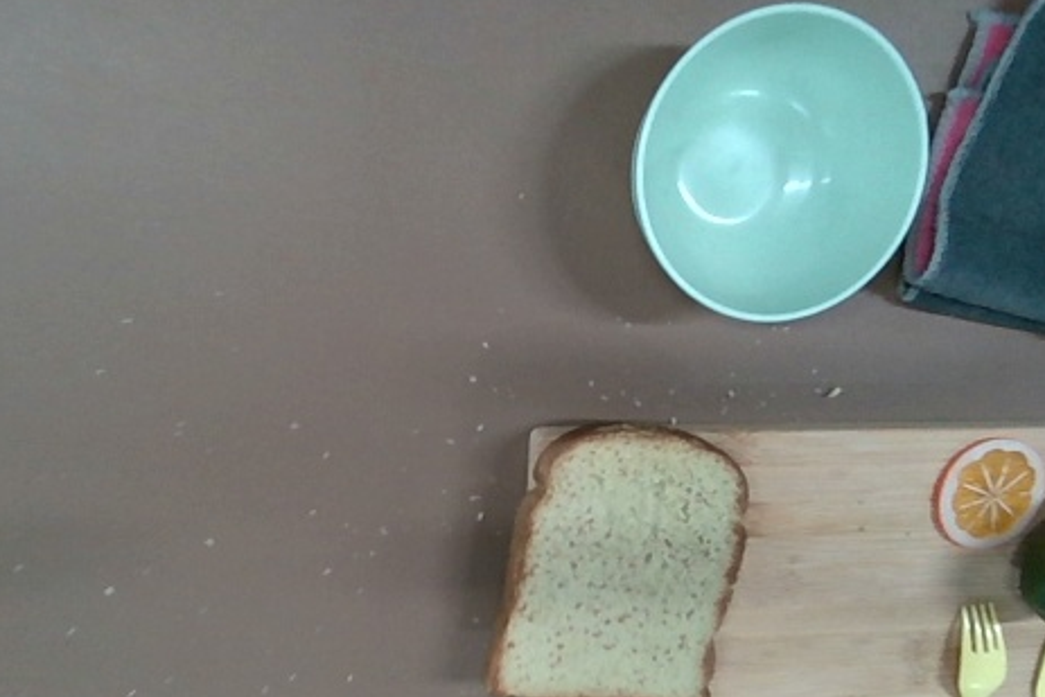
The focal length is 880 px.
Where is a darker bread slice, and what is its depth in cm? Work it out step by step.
Pixel: (628, 542)
Opposite edges: (513, 548), (733, 589)
Size in pixels = sqrt((733 - 513)**2 + (589 - 548)**2) = 224 px
Real size ~ 10.9 cm
Depth = focal length * real size / size in pixels = 880 * 10.9 / 224 = 42.8 cm
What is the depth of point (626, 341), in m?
0.411
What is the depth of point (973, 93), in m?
0.383
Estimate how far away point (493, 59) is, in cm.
37.0
